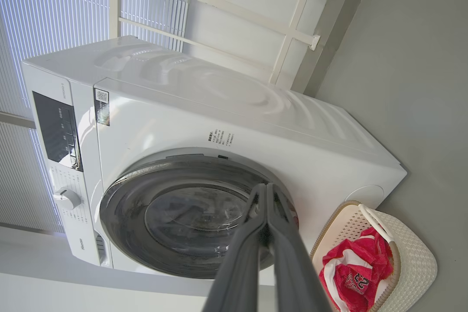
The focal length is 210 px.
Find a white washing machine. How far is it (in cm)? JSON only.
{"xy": [168, 131], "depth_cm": 41.2}
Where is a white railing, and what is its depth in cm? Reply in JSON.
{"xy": [287, 29], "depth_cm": 114.1}
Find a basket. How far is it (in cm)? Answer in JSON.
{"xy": [353, 218], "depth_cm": 56.3}
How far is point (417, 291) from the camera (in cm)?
39.2
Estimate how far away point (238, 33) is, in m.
1.148
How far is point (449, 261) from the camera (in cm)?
41.8
